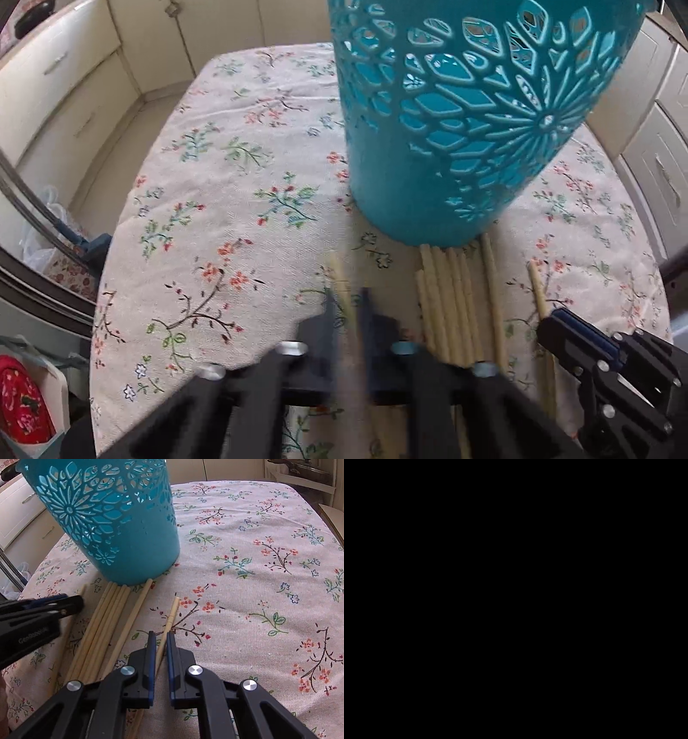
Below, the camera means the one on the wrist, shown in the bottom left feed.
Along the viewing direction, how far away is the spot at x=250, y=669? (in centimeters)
Around 10.1 cm

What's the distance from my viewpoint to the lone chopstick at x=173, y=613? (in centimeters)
Around 14.6 cm

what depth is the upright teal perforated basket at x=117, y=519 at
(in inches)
Around 4.4 in

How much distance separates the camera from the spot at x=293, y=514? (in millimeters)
Around 189 mm

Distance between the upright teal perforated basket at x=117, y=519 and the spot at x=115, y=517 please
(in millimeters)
Around 2 mm

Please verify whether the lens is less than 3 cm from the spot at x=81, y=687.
No

